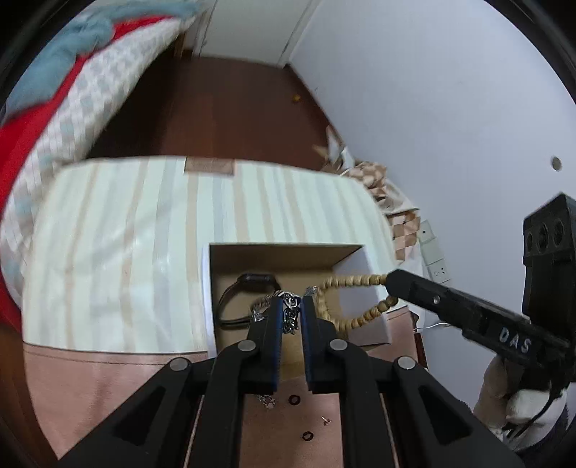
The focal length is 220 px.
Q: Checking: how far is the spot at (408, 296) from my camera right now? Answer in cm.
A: Estimated at 12.5 cm.
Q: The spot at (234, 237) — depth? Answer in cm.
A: About 26.4 cm from the camera.
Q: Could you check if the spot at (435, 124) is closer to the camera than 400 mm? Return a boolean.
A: false
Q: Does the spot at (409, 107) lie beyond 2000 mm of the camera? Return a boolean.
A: false
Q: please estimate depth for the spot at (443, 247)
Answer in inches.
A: I'd say 27.9 in.
